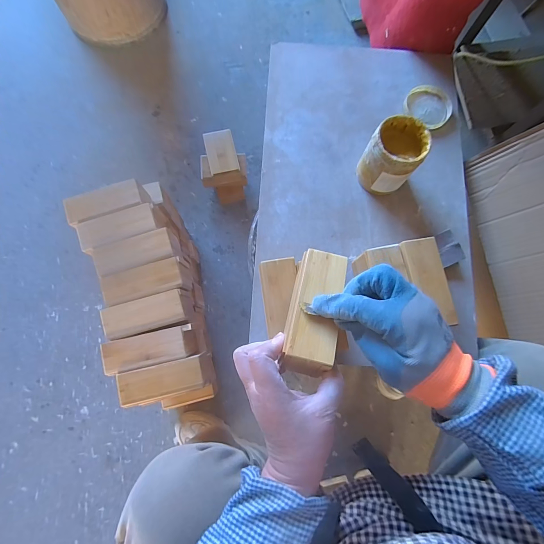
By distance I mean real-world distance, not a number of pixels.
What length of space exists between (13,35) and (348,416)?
5.355 feet

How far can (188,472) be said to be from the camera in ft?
1.10

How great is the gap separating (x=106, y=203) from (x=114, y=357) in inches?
10.03

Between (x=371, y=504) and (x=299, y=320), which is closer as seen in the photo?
(x=299, y=320)

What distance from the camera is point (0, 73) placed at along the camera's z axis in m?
1.02

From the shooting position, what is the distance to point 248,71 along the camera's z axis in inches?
41.52

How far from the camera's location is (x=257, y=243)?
51.2 centimetres

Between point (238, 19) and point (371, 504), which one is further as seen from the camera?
point (238, 19)

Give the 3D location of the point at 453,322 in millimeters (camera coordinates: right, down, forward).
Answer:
(246, 68, 422)

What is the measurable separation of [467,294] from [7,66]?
4.892ft

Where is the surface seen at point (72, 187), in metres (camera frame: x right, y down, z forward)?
(-0.598, -0.252, 0.928)

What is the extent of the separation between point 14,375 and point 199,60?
1109 millimetres

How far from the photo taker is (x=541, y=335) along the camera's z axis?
1.639ft

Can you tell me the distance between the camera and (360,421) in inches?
32.37

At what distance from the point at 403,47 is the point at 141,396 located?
795 mm

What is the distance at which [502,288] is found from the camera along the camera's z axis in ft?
1.78

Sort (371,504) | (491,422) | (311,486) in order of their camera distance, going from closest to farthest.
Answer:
(491,422) → (311,486) → (371,504)

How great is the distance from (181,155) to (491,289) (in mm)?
881

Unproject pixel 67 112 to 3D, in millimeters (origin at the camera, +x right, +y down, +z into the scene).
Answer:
(-660, -515, 1003)

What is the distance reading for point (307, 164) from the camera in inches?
21.58

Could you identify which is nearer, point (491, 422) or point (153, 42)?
point (491, 422)

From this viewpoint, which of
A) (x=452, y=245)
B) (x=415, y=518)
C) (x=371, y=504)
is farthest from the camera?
(x=452, y=245)

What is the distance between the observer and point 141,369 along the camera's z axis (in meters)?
0.47
